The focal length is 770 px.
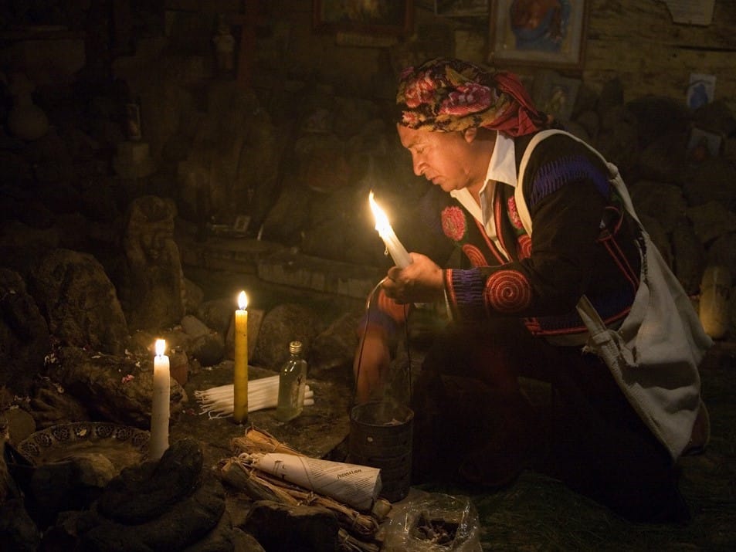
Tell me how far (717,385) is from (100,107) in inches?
222

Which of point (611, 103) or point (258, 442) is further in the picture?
point (611, 103)

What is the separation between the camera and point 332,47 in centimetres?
712

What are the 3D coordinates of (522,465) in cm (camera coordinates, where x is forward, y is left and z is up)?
(375, -75, -93)

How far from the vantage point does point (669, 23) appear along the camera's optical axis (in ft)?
22.3

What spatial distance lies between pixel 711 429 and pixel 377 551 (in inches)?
95.0

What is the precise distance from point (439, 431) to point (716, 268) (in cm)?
315

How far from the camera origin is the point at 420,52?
692cm

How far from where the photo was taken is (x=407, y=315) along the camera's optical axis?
3.83 meters

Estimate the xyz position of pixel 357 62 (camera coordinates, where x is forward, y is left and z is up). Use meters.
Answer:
(7.11, 0.09, 1.97)

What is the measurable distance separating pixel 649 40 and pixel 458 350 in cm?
439

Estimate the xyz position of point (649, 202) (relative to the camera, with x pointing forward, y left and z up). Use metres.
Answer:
(6.40, -2.34, 0.61)

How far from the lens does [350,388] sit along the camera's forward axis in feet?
14.3

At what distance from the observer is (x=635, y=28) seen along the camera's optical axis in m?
6.82

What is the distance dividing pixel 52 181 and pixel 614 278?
16.7 feet

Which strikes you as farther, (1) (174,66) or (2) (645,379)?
(1) (174,66)

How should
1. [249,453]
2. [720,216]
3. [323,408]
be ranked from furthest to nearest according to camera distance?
[720,216] → [323,408] → [249,453]

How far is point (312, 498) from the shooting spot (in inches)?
120

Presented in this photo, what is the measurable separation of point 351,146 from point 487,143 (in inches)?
129

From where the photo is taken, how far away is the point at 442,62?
3279mm

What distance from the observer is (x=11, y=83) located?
265 inches

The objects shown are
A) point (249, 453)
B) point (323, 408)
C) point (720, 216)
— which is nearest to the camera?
point (249, 453)

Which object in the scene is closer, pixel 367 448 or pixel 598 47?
pixel 367 448
